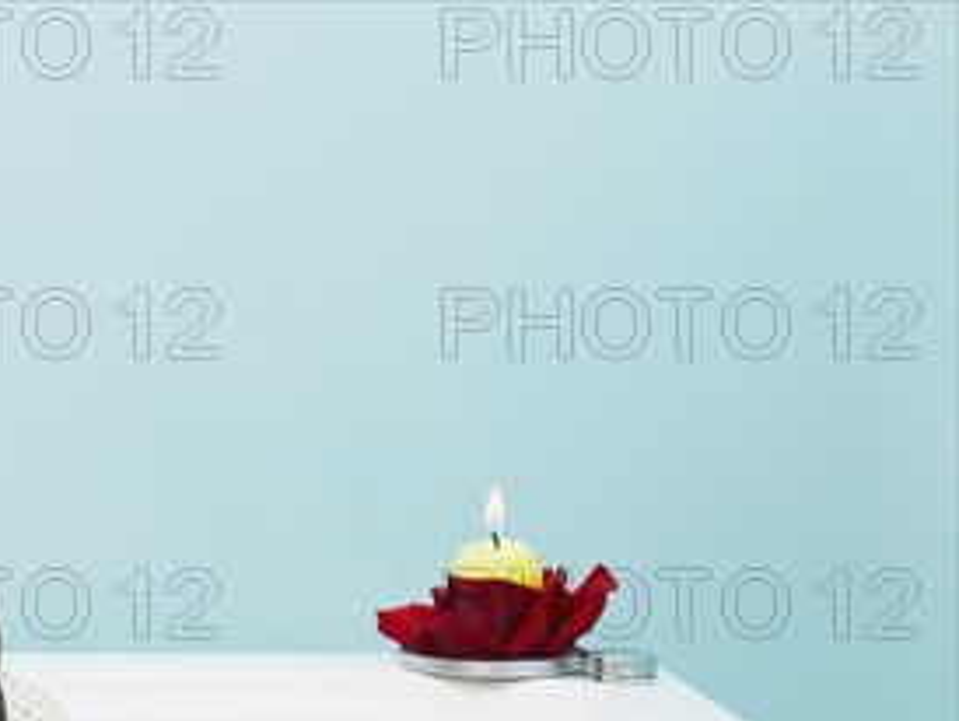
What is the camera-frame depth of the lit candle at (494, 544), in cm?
316.5
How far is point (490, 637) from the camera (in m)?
3.140
